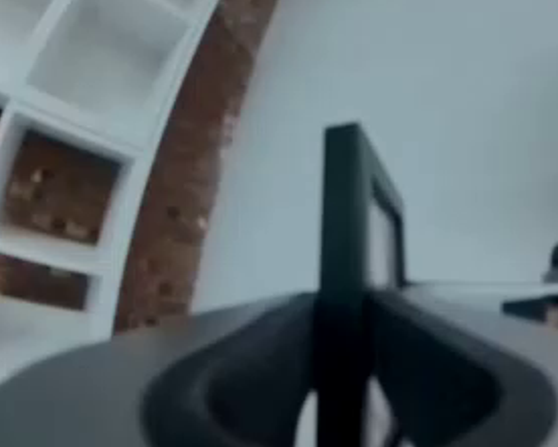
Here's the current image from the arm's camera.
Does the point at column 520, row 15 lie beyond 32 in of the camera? no
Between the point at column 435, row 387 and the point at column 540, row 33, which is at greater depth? the point at column 540, row 33
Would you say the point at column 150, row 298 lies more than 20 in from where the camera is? yes
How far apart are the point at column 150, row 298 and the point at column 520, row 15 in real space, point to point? ~47.6 in
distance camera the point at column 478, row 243 ~17.1 in
